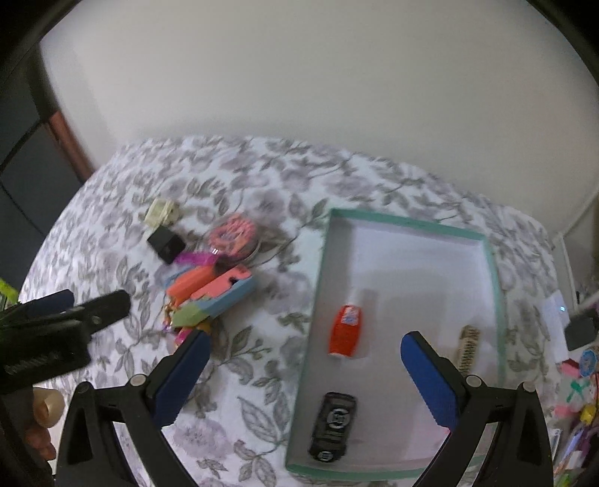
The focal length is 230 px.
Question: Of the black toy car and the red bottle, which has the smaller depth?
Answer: the black toy car

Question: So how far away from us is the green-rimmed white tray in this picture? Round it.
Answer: 23 cm

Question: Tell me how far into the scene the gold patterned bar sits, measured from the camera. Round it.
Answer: 19 cm

